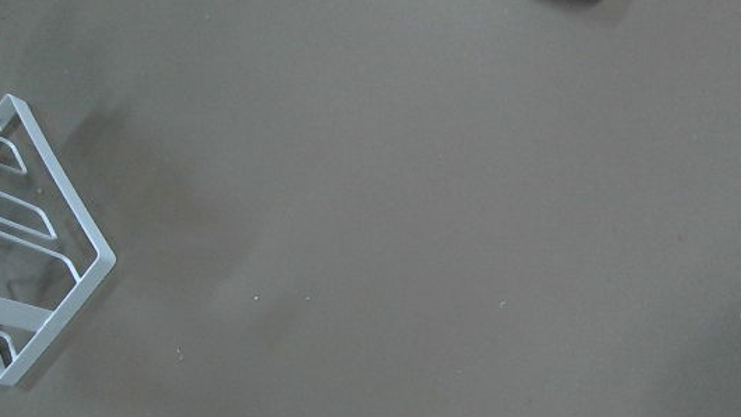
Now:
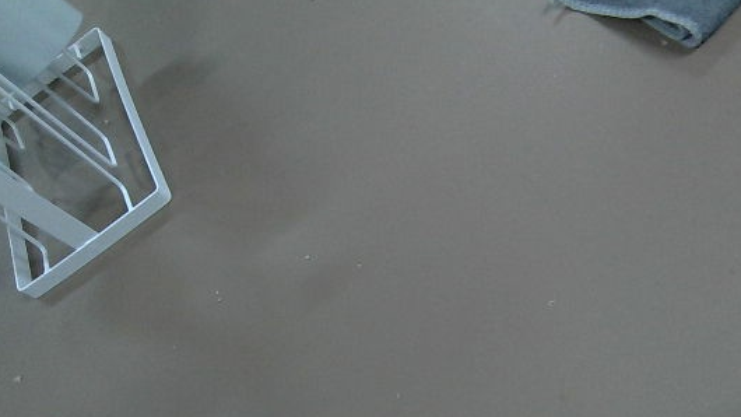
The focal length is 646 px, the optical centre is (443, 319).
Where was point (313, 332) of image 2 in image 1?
[276, 376]
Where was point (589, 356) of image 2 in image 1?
[548, 354]
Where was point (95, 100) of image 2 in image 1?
[23, 171]
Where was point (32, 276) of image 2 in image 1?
[4, 365]
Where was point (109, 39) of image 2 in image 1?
[24, 103]
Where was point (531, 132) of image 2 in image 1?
[452, 121]
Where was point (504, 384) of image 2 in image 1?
[469, 399]
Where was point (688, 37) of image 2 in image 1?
out of view
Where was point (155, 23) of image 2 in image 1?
[64, 75]
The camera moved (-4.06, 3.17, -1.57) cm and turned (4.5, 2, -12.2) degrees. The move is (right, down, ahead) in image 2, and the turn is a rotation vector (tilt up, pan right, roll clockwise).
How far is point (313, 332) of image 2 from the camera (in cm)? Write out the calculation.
Same point in image 1: (276, 376)
Lens distortion: small
With the camera's turn undone = (276, 376) rotated by (-4.5, -2, 12.2) degrees = (237, 388)
Disparity in x = 237 − 313 = -76 px
Pixels from centre = 237 − 443 = -206 px
Depth = (focal length × move right − pixels from centre × move ahead) ÷ disparity = (646 × (-4.06) − (-206) × (-1.57)) ÷ (-76) = (-2622.76 − 323.42) ÷ (-76) = -2946.18 ÷ (-76) = 38.8 cm
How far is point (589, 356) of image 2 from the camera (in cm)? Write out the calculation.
Same point in image 1: (548, 354)
Lens distortion: small
With the camera's turn undone = (548, 354) rotated by (-4.5, -2, 12.2) degrees = (511, 424)
Disparity in x = 511 − 589 = -78 px
Pixels from centre = 511 − 443 = 68 px
Depth = (focal length × move right − pixels from centre × move ahead) ÷ disparity = (646 × (-4.06) − 68 × (-1.57)) ÷ (-78) = (-2622.76 − (-106.76)) ÷ (-78) = -2516 ÷ (-78) = 32.3 cm
